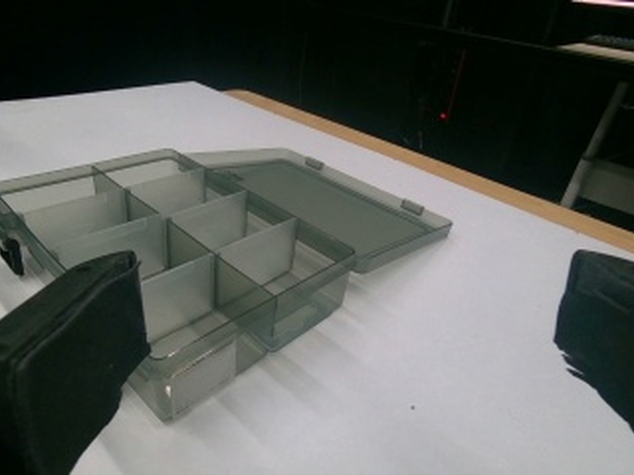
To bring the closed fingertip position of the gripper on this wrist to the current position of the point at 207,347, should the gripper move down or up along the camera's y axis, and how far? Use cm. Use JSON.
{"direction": "down", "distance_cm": 3.9}

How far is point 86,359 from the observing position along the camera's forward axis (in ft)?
0.22

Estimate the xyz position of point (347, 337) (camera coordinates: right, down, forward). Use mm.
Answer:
(17, 57, 246)

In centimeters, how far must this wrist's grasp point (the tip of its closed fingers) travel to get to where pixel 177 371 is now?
9.7

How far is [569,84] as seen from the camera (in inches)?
63.21

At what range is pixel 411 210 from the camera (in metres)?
0.38

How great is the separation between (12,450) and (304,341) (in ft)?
0.62

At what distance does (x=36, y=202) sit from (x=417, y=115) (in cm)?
169.0

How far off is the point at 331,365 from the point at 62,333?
179mm

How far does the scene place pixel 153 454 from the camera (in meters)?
0.17

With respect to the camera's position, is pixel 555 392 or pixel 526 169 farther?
pixel 526 169

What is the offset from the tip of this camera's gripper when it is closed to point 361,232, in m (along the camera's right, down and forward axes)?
(0.029, -0.010, 0.236)

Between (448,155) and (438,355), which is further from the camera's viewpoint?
(448,155)

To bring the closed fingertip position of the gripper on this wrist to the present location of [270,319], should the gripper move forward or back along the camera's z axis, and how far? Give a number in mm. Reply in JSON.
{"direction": "forward", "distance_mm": 93}

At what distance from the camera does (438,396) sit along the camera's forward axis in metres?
0.22

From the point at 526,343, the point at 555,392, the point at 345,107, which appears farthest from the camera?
the point at 345,107

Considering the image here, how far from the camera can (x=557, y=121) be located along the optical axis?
1701 millimetres

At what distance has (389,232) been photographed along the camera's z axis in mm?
354

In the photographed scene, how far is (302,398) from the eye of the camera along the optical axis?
207 millimetres

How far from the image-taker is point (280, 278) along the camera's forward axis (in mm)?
284

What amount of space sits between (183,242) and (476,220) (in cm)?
26.3

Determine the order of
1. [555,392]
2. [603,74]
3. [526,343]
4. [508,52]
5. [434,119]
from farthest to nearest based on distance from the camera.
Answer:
[434,119] > [508,52] > [603,74] > [526,343] > [555,392]

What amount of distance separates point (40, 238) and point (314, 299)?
0.17 m

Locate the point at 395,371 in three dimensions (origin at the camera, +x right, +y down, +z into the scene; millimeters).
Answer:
(41, 71, 229)

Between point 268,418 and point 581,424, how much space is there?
0.15 m

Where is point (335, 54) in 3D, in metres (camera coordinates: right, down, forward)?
(0.075, -0.734, 1.723)
